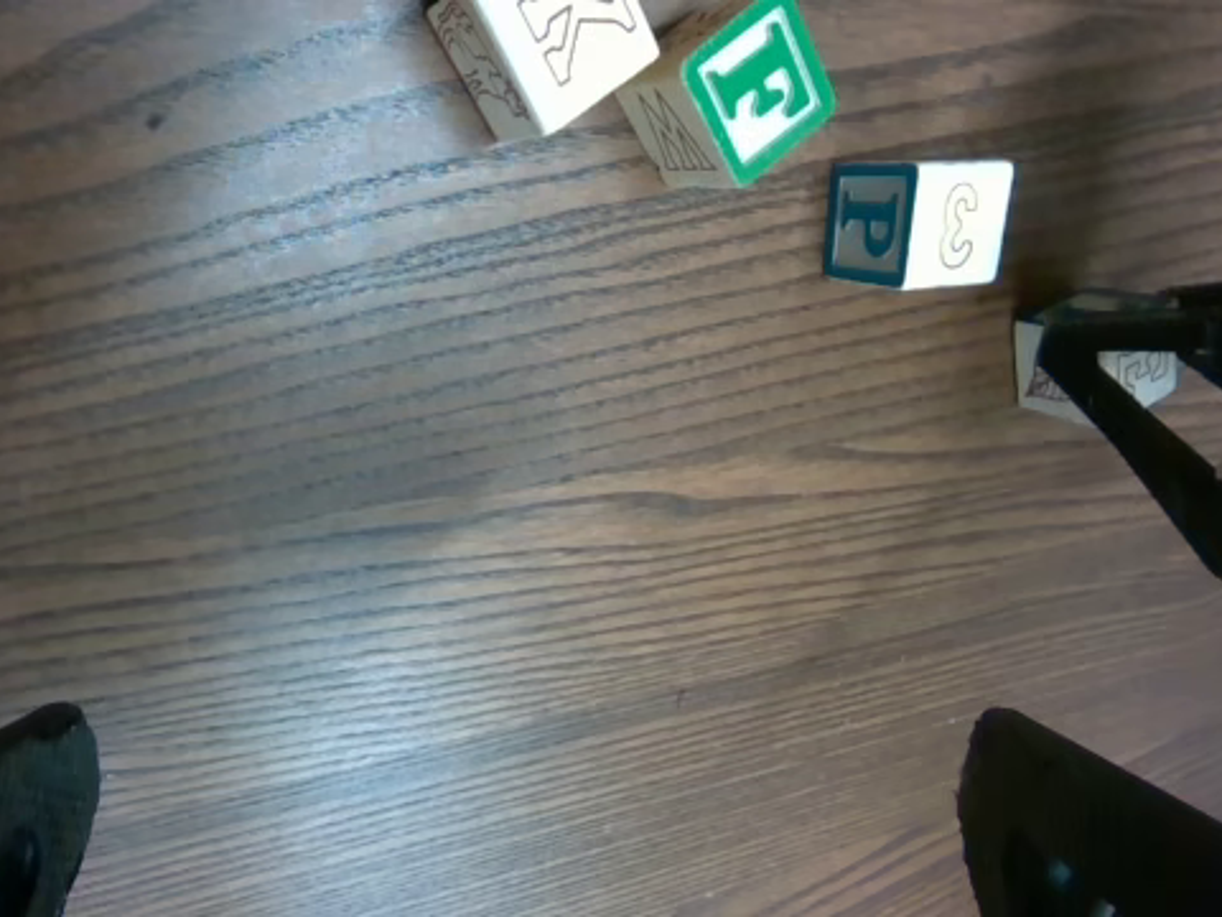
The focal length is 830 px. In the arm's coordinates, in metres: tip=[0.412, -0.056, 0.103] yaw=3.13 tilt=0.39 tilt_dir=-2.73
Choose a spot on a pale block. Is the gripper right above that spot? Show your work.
Pale block: pixel (917, 212)
Spot straight below the gripper: (346, 471)
Error right in the image ≈ 0.131 m
Error up in the image ≈ 0.061 m
Image right, in the arm's axes = (cos(yaw), sin(yaw)) = (cos(3.13), sin(3.13)) = (-1.000, 0.012)
Image up, in the arm's axes = (-sin(yaw), cos(yaw)) = (-0.012, -1.000)
Move = error right × image right + error up × image up = 0.131 × (-1.000, 0.012) + 0.061 × (-0.012, -1.000) = (-0.132, -0.059) m
Goal = tip + move = (0.412, -0.056) + (-0.132, -0.059) = (0.280, -0.115) m
Distance to move = √((-0.132)² + (-0.059)²) = 0.145 m
Lined up (within 0.02 m)? 0.145 ≥ 0.02, so no
